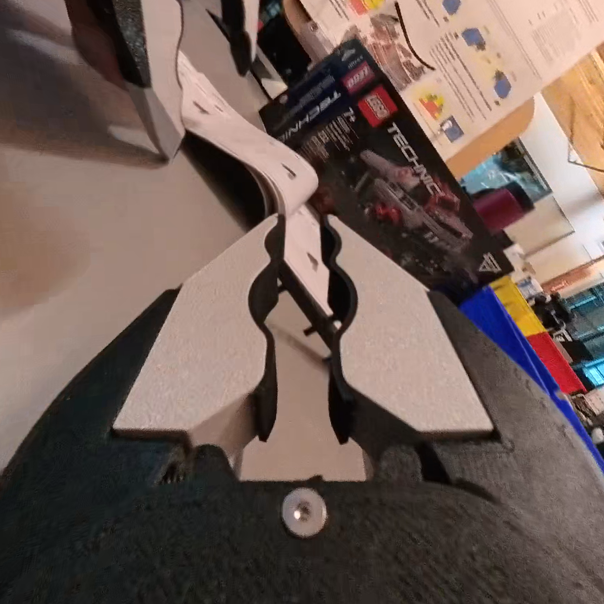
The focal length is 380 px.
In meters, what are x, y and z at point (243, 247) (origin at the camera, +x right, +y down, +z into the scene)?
(-0.017, -0.017, 0.108)

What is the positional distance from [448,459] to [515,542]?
0.044 feet

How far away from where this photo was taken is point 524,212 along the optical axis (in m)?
0.55

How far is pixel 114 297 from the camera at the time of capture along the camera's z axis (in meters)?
0.15

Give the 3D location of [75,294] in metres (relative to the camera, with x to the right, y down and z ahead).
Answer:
(-0.084, -0.004, 0.141)

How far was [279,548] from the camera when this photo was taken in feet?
0.17

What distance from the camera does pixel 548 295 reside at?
2.34m

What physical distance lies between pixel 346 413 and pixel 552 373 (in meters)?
2.34

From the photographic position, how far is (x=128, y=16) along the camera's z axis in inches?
5.26

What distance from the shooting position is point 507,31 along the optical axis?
467 millimetres

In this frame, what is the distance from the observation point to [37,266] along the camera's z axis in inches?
5.25

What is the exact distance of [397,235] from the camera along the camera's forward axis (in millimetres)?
417

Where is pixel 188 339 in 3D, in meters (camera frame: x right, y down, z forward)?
(-0.024, 0.007, 0.082)

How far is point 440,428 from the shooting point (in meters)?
0.07
